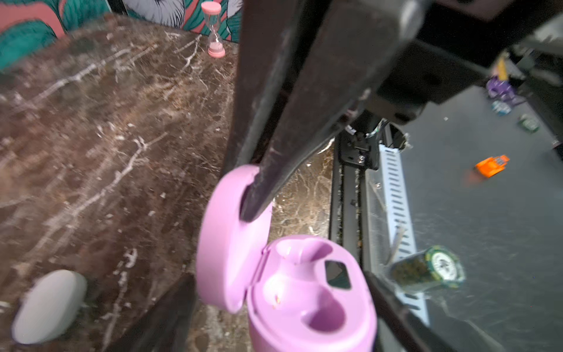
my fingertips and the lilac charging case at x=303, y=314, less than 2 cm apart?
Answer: Nope
